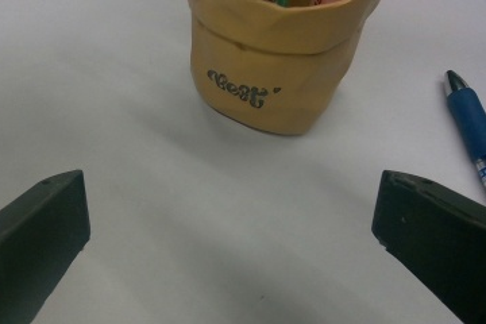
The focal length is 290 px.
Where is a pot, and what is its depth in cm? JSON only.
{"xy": [274, 66], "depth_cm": 11.8}
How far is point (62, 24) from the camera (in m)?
0.243
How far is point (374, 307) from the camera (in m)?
0.118
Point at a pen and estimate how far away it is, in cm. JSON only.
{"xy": [470, 124], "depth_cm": 14.0}
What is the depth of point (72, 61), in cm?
21.8
